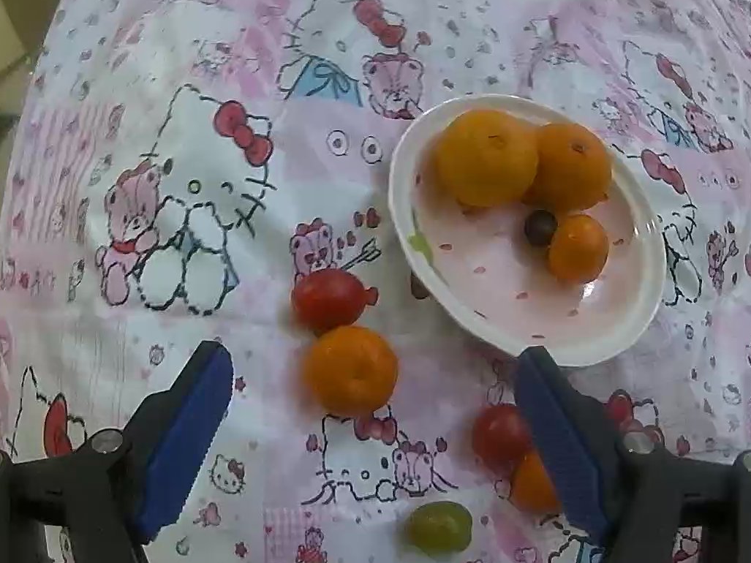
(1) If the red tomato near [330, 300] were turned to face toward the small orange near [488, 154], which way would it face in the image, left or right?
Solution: right
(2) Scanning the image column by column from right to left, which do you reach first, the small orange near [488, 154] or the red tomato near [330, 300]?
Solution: the small orange
